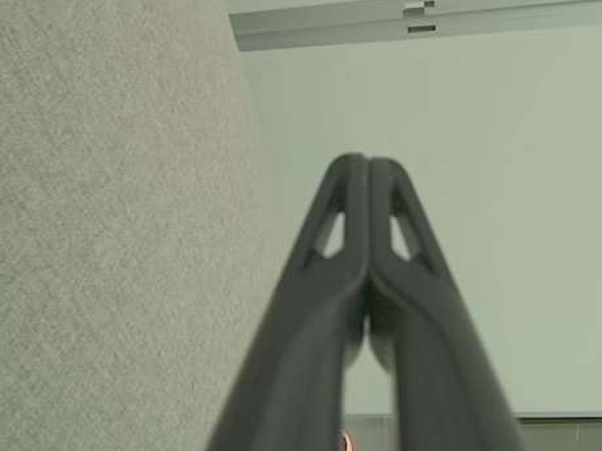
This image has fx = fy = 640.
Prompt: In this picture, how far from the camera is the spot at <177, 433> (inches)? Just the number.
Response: 12.2

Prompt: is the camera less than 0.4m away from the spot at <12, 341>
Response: yes

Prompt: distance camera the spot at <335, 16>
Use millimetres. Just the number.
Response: 739

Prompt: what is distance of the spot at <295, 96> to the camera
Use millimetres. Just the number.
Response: 837

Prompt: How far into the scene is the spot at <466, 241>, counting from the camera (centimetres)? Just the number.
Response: 98.7

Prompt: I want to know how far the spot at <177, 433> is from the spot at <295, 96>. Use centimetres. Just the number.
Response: 59.4

